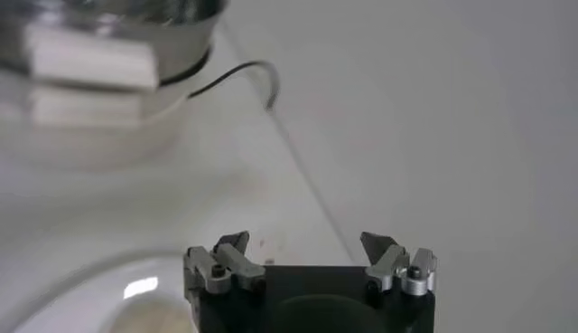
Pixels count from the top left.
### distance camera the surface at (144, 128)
About 40.1 cm

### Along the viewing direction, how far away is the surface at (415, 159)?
About 43.4 cm

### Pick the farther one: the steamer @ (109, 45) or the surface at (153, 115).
The surface at (153, 115)

